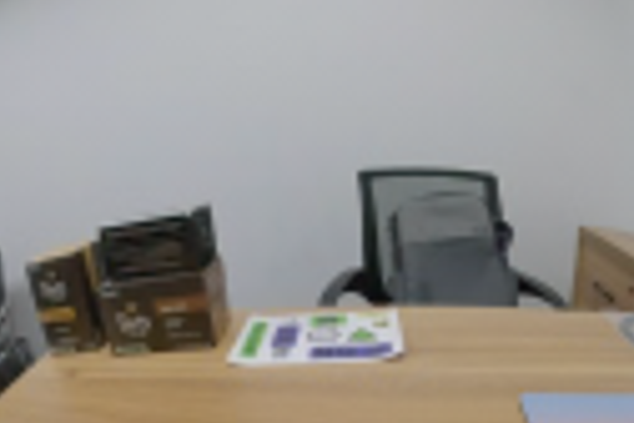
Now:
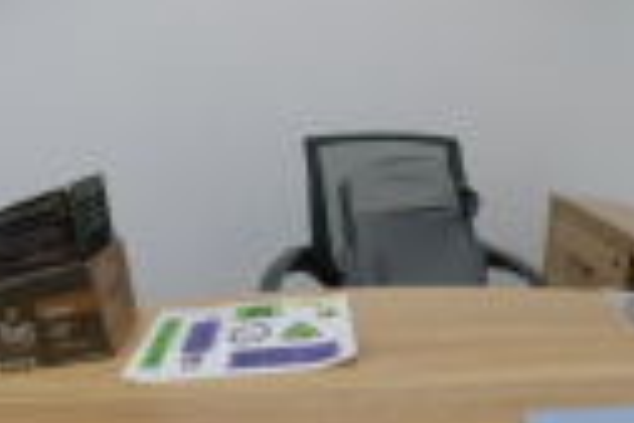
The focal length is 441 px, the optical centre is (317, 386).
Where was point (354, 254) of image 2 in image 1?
[402, 279]
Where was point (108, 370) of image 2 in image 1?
[212, 356]
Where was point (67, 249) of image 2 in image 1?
[185, 261]
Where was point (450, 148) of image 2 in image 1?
[487, 184]
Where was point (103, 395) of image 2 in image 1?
[211, 373]
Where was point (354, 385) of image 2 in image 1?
[402, 372]
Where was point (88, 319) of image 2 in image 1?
[198, 317]
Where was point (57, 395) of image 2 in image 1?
[172, 372]
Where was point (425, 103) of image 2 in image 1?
[467, 138]
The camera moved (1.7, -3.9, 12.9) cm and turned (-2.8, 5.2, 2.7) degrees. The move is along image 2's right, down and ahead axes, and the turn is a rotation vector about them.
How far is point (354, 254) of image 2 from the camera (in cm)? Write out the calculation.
In image 1: (402, 279)
Lens distortion: small
Without the rotation = (402, 279) rotated by (2.8, -5.2, -2.7) degrees = (356, 254)
Shift in x = 356 − 354 = 2 px, too small to triangulate
Estimated depth ≈ 96.1 cm
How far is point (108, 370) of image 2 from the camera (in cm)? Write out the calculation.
In image 1: (212, 356)
Lens distortion: too large to triangulate
Estimated depth ≈ 37.0 cm
